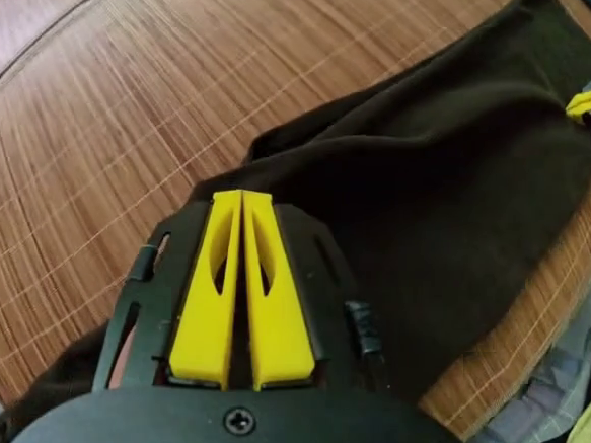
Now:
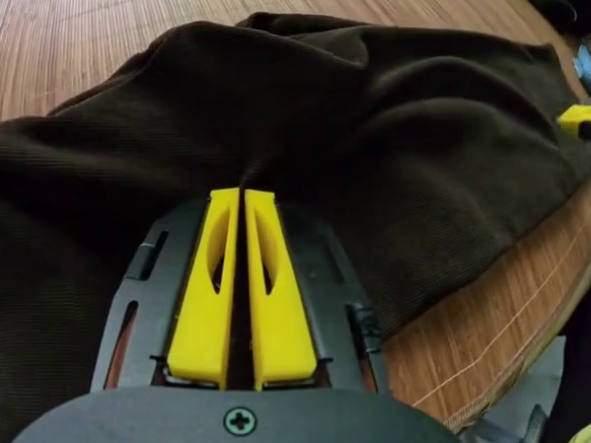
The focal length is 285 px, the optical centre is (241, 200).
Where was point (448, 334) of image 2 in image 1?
[478, 352]
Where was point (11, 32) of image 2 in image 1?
[22, 198]
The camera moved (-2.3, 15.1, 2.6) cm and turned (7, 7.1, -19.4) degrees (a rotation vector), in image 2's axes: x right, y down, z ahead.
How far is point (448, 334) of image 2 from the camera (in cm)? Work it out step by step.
Same point in image 1: (478, 352)
Lens distortion: too large to triangulate
Estimated depth ≈ 19.7 cm
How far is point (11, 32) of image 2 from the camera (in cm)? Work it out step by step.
Same point in image 1: (22, 198)
Lens distortion: too large to triangulate
Estimated depth ≈ 26.8 cm
